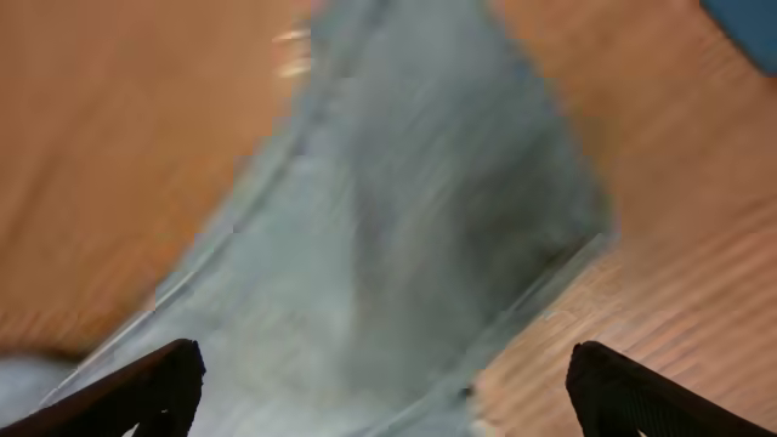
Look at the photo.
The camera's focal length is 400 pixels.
What is the Euclidean distance from the gripper fingertips to the blurred leg at (x=401, y=243), in metres?
0.13 m
